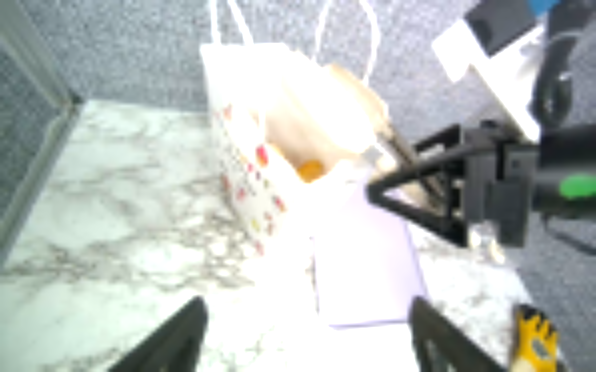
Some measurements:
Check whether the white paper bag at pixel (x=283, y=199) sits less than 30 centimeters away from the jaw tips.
Yep
